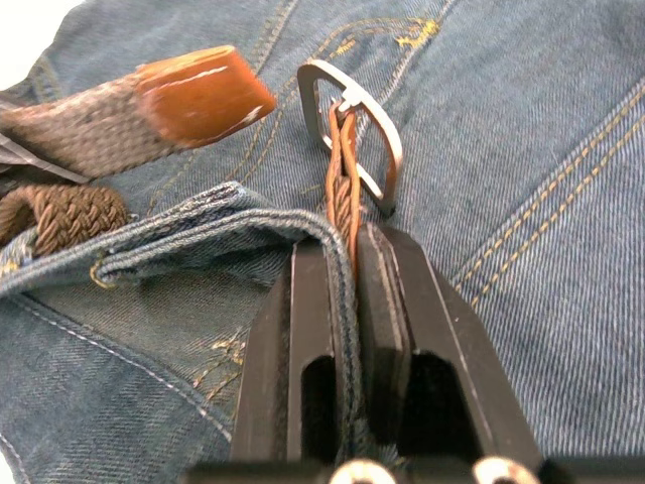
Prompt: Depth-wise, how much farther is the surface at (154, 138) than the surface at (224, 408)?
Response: 3.2 centimetres

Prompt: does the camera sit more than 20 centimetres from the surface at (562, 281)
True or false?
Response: false

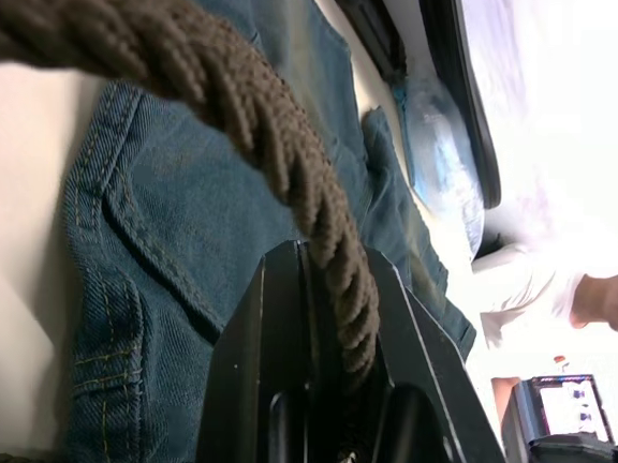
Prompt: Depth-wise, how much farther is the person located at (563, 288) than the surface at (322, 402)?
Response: 95.4 centimetres

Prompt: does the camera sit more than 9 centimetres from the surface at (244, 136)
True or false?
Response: false

